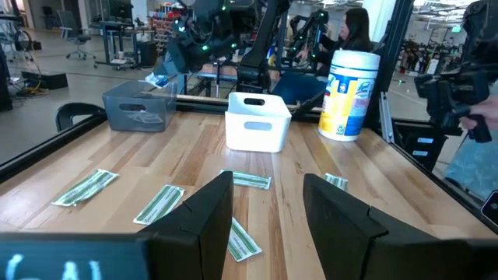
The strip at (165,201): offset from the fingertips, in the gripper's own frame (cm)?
Left 13.6 cm, down 15.1 cm, forward 22.0 cm.
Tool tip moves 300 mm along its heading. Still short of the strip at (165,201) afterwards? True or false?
False.
